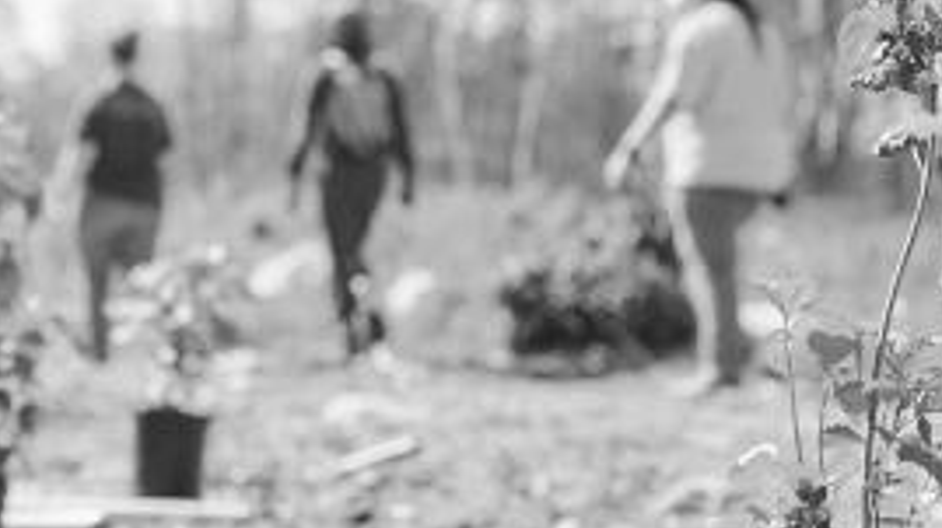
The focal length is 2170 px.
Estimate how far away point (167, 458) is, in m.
8.078
